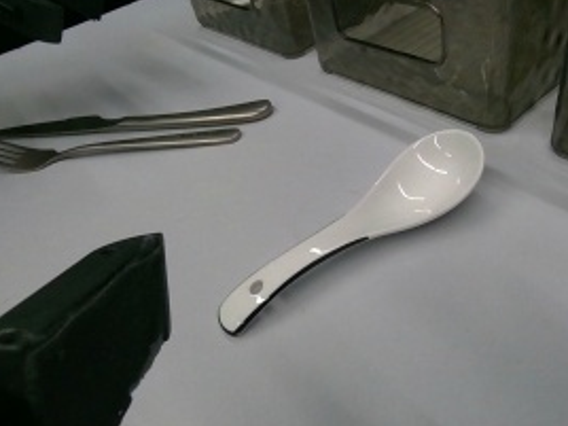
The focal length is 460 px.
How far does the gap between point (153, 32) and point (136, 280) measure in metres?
0.442

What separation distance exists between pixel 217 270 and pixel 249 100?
0.149 metres

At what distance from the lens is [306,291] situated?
0.191 m

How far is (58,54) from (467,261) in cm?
46.8

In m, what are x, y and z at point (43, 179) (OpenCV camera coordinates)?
(-0.152, -0.022, 0.315)

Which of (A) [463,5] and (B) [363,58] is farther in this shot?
(B) [363,58]

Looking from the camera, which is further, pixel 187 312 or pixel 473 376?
pixel 187 312

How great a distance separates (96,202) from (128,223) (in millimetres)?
36

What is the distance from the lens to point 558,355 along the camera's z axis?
0.467 ft

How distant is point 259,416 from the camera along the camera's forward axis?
159 millimetres

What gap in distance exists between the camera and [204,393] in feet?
0.562

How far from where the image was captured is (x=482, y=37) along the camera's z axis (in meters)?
0.205

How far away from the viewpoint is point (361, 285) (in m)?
0.186

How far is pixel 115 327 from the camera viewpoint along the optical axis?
2.94 inches

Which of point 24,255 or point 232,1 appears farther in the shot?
point 232,1

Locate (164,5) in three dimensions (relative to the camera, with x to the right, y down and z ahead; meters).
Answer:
(-0.131, -0.231, 0.530)

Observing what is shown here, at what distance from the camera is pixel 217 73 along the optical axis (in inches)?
14.40

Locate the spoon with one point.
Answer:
(369, 223)
